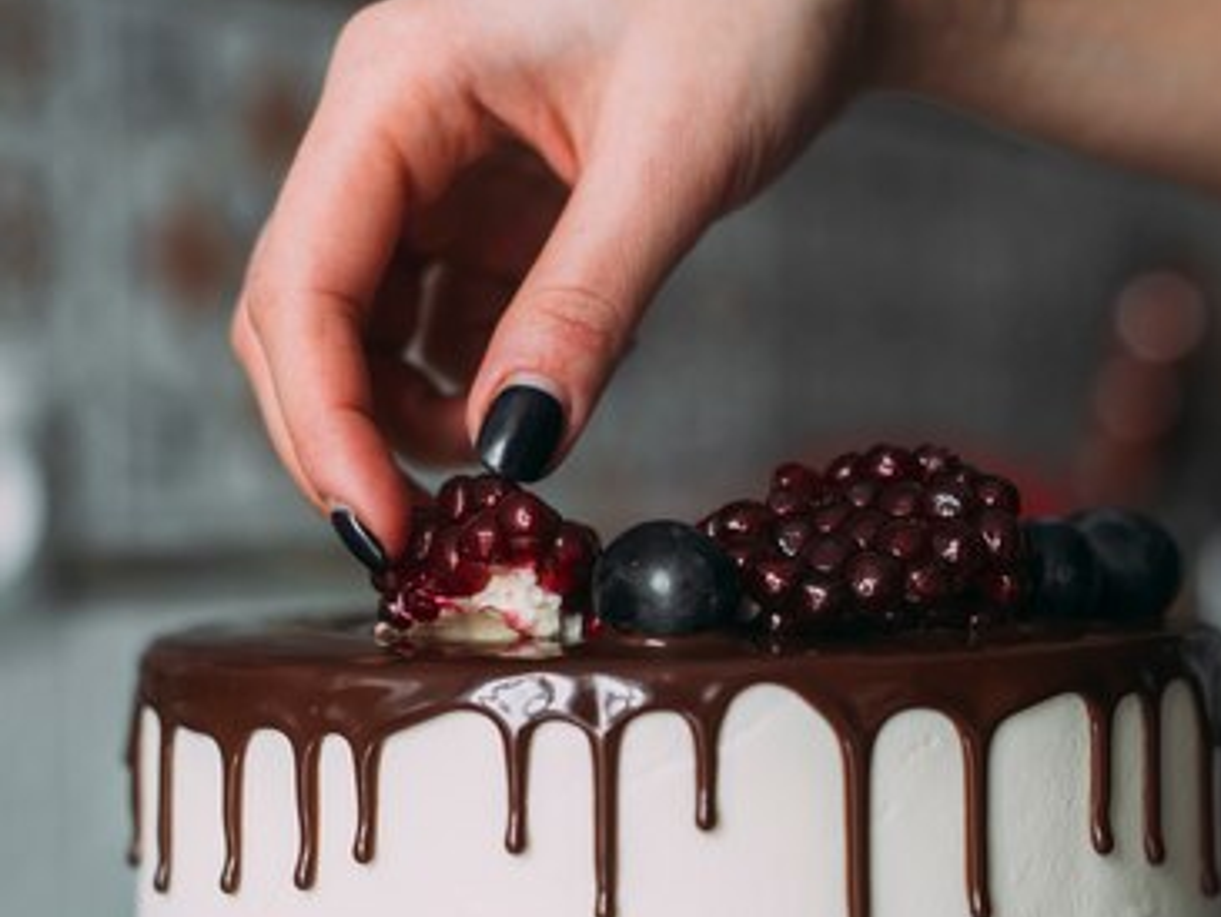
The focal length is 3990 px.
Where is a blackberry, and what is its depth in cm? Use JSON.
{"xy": [878, 543], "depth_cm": 59.6}
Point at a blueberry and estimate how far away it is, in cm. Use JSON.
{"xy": [664, 580], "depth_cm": 58.6}
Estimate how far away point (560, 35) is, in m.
0.658
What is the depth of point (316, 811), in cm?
58.0
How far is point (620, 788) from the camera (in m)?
0.564
